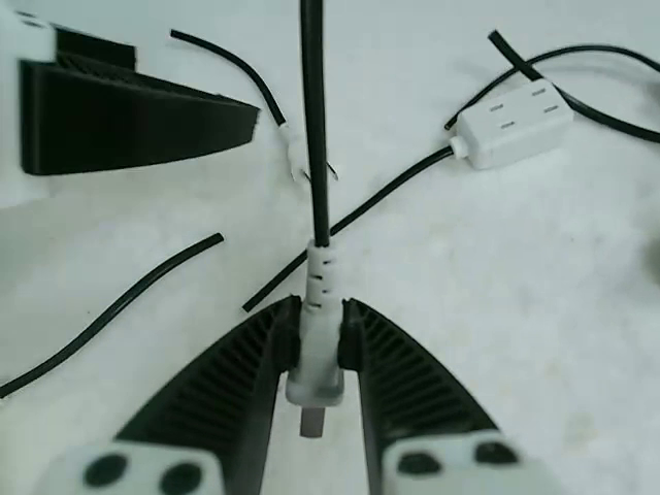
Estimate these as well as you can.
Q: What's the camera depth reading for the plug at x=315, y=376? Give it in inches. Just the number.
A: 5.1
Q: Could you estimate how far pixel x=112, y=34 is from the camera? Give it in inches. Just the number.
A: 13.4
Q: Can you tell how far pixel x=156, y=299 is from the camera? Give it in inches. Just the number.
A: 9.1
